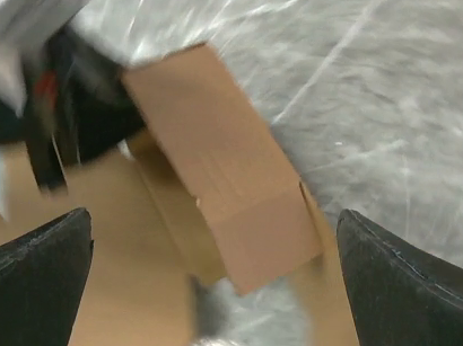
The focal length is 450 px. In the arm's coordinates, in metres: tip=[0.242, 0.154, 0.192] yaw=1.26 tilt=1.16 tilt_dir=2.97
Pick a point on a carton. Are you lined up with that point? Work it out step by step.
Carton: at (203, 201)
Spot straight below the gripper: (273, 244)
Error right in the image ≈ -0.032 m
Error up in the image ≈ 0.021 m
Image right, in the arm's axes = (cos(yaw), sin(yaw)) = (cos(1.26), sin(1.26)) = (0.306, 0.952)
Image up, in the arm's axes = (-sin(yaw), cos(yaw)) = (-0.952, 0.306)
Move = error right * image right + error up * image up = -0.032 * (0.306, 0.952) + 0.021 * (-0.952, 0.306) = (-0.030, -0.024) m
Goal = tip + move = (0.242, 0.154) + (-0.030, -0.024) = (0.212, 0.130) m
Distance to move = sqrt((-0.030)^2 + (-0.024)^2) = 0.038 m
Lined up (within 0.02 m)? 0.038 >= 0.02, so no
